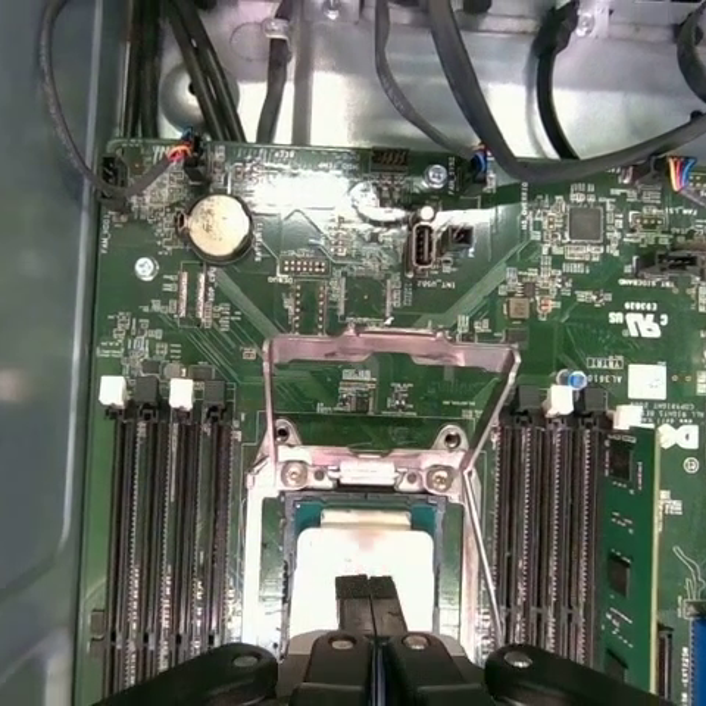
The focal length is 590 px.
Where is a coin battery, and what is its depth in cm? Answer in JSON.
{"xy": [218, 230], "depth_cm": 18.7}
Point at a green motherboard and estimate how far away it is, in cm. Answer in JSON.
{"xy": [572, 340], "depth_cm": 19.5}
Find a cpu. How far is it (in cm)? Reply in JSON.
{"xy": [358, 539], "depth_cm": 18.1}
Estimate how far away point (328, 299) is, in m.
0.19
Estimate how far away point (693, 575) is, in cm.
19.3
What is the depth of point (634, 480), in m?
0.17
